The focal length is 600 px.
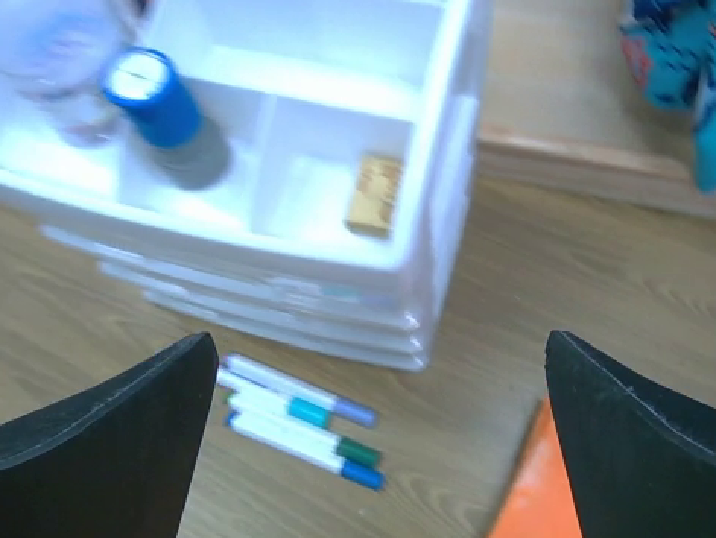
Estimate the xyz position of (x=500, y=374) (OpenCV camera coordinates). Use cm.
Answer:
(10.7, 7.9, 43.8)

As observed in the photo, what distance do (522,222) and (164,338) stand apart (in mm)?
300

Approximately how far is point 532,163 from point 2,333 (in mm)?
449

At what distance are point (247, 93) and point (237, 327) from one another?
25.1cm

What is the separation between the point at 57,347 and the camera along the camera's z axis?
493 mm

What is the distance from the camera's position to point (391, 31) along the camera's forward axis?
26.6 centimetres

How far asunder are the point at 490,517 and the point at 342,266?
252 mm

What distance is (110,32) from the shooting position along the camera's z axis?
267mm

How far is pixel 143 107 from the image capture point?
0.232 meters

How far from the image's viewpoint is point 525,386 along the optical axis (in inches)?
17.01

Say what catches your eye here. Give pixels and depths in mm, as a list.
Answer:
- small blue-capped bottle [148, 90]: 230 mm

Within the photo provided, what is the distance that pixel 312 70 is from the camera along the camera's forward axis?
30.0cm

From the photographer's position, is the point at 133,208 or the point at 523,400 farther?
the point at 523,400

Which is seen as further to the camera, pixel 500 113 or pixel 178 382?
pixel 500 113

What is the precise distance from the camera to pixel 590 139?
0.489 metres

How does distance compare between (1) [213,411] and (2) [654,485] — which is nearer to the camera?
(2) [654,485]

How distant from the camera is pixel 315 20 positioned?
275 mm

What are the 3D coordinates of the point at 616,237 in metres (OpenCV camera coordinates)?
(0.206, -0.025, 0.461)
